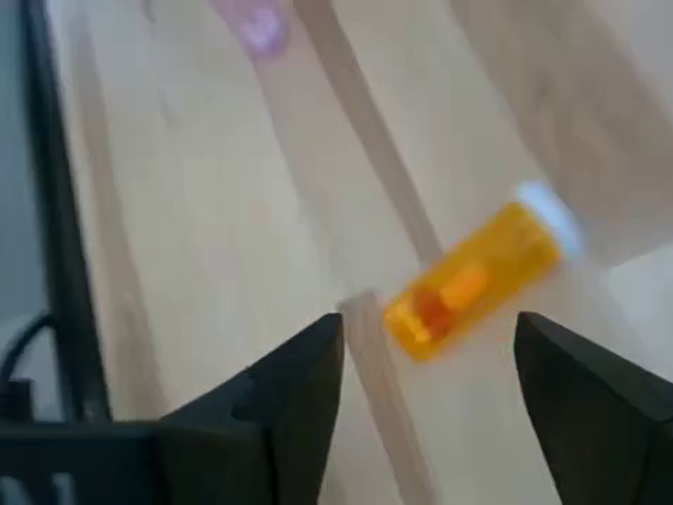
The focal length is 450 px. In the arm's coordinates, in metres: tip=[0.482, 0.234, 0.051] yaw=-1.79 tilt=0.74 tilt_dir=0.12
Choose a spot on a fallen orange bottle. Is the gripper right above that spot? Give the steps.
Fallen orange bottle: at (474, 281)
Where the gripper would land: (459, 352)
Offset right in the picture ≈ 0.008 m
Offset up in the picture ≈ 0.021 m
Picture right, in the arm's axes = (cos(yaw), sin(yaw)) = (cos(-1.79), sin(-1.79)) = (-0.217, -0.976)
Picture up, in the arm's axes = (-sin(yaw), cos(yaw)) = (0.976, -0.217)
Move = offset right * picture right + offset up * picture up = 0.008 * (-0.217, -0.976) + 0.021 * (0.976, -0.217) = (0.019, -0.012) m
Target = tip + move = (0.482, 0.234) + (0.019, -0.012) = (0.501, 0.222) m
Distance to move = sqrt(0.019^2 + (-0.012)^2) = 0.022 m
Lined up (within 0.02 m)? 0.022 >= 0.02, so no
